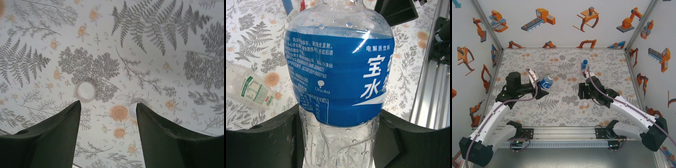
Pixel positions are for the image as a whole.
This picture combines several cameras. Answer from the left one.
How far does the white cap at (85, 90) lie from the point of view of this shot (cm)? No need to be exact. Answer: 28 centimeters
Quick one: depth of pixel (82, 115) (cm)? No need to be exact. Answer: 29 centimeters
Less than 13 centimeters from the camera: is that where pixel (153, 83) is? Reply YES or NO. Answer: NO
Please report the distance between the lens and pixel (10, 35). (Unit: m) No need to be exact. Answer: 0.31 meters
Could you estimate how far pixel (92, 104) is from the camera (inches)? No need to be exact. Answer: 11 inches
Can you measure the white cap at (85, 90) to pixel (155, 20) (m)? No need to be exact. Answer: 0.17 meters
